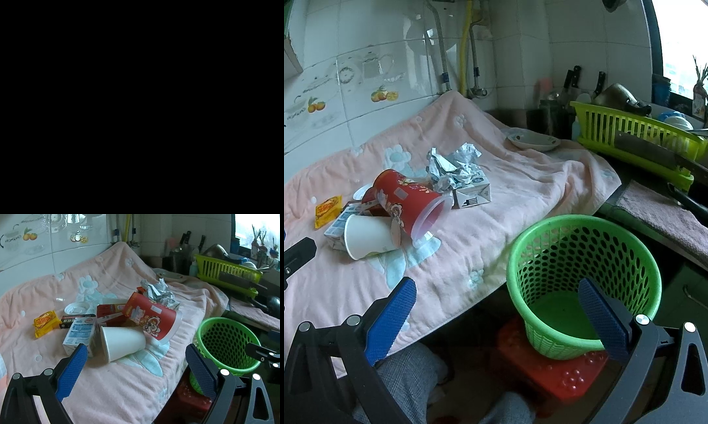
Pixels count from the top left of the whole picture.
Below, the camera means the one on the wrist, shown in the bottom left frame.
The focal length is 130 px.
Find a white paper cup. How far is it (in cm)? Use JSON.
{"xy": [122, 342], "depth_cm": 24.1}
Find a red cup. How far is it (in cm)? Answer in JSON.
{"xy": [152, 318], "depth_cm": 25.7}
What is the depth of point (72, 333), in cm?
27.2
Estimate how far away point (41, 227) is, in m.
0.330
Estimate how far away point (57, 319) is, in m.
0.332
